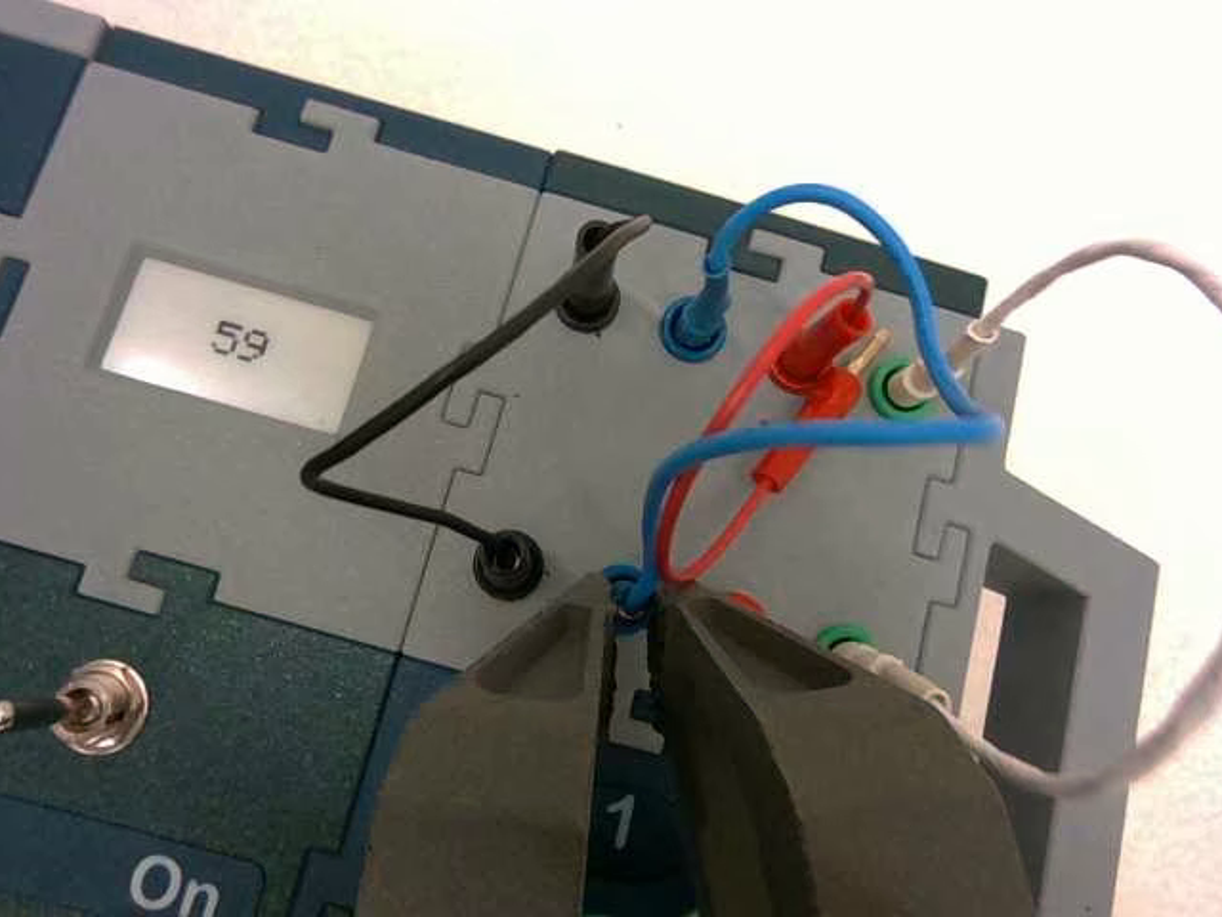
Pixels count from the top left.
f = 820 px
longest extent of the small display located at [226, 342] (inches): 1.9
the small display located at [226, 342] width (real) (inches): 1.0
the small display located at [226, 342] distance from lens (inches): 6.5
